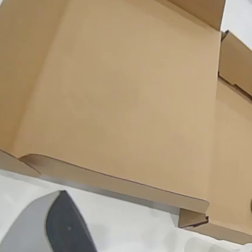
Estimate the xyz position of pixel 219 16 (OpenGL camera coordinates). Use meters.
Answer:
(0.137, 0.165, -0.447)

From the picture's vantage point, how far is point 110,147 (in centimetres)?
32.5

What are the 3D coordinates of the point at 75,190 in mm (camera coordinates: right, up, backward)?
(-57, -72, -339)

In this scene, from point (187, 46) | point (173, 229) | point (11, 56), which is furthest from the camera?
point (187, 46)

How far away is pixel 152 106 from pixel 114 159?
0.290 ft

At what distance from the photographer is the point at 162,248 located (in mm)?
349

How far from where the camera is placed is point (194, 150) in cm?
35.7

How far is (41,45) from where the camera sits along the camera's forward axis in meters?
0.351

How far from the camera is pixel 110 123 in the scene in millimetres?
339

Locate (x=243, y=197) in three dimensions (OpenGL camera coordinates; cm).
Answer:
(19.6, -11.6, -44.9)

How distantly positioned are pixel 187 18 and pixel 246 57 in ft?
0.404

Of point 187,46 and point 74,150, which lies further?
point 187,46

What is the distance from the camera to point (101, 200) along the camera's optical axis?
345 millimetres

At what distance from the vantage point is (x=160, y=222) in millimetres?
363

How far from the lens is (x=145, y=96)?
1.214 ft

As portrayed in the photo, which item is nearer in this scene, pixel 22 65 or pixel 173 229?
pixel 22 65

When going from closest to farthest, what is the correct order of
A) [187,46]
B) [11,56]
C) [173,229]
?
[11,56], [173,229], [187,46]

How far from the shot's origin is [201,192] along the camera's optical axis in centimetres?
33.0

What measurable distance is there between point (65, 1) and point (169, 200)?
0.863 ft

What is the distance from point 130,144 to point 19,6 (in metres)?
0.161

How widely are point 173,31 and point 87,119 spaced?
0.195m

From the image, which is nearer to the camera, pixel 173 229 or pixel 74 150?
pixel 74 150

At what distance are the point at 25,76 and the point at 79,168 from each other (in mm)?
116
